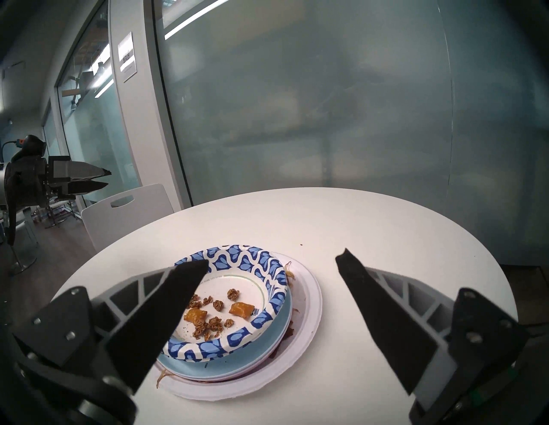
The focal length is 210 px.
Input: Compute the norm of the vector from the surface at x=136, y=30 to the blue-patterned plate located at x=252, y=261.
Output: 158.8 centimeters.
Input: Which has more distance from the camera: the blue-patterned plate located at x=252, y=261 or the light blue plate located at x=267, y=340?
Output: The blue-patterned plate.
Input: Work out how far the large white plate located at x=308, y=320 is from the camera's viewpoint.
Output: 23.1 centimeters.
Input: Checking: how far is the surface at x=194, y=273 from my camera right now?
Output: 9.7 centimeters.
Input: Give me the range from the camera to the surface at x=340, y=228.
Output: 47.0 centimeters.
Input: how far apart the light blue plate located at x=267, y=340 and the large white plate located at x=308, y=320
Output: 6.1 centimeters.
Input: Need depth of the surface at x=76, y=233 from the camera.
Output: 299.8 centimeters.
